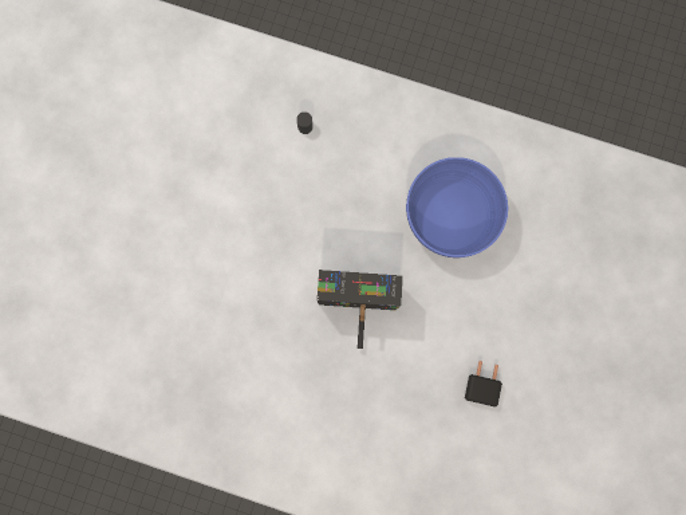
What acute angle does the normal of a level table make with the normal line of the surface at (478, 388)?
1 degree

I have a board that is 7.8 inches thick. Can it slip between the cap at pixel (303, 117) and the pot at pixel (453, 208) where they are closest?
No

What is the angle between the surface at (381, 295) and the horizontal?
0 degrees

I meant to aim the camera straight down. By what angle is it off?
8 degrees

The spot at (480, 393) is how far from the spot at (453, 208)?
8.6 inches

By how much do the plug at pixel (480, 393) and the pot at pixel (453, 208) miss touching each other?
4.8 inches

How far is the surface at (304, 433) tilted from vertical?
90 degrees

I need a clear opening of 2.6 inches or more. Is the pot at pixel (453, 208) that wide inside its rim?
Yes

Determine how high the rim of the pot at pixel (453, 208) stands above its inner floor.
1.8 inches

